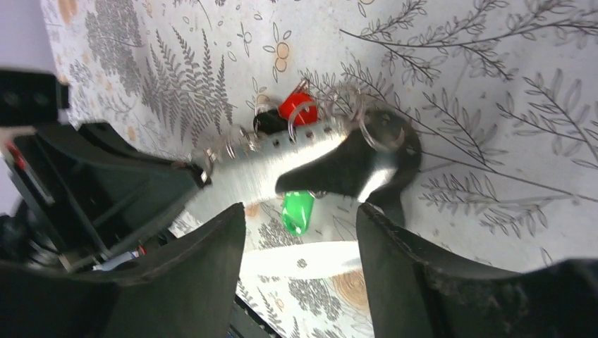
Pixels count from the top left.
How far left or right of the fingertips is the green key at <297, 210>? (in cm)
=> left: 0.2 centimeters
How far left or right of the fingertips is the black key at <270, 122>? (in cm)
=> left: 1.8 centimeters
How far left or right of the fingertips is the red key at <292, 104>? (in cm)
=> left: 0.5 centimeters
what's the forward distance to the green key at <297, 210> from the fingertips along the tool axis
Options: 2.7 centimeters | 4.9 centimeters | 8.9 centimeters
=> 2.7 centimeters
